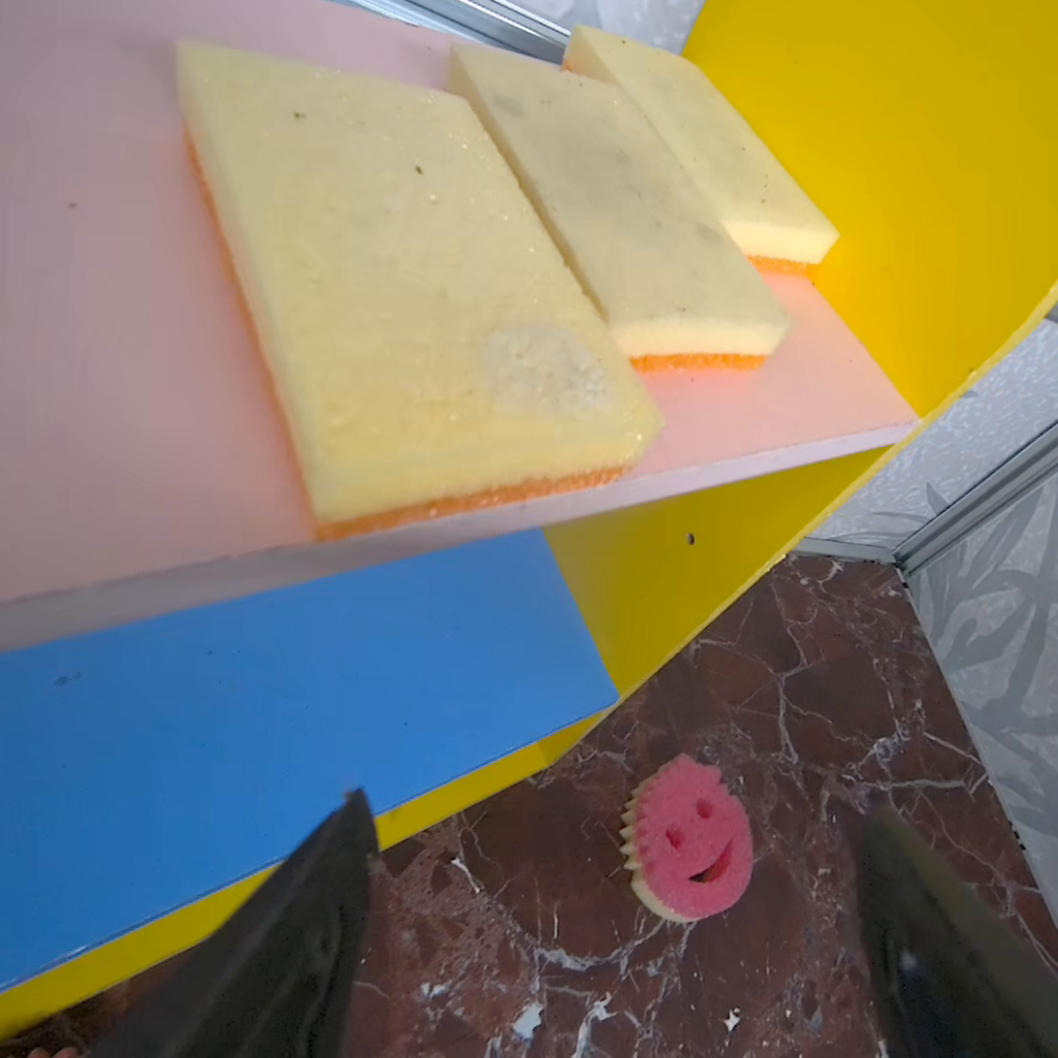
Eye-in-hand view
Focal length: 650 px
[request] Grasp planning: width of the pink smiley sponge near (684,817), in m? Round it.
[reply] 0.10
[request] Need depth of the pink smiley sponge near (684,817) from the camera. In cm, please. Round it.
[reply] 51
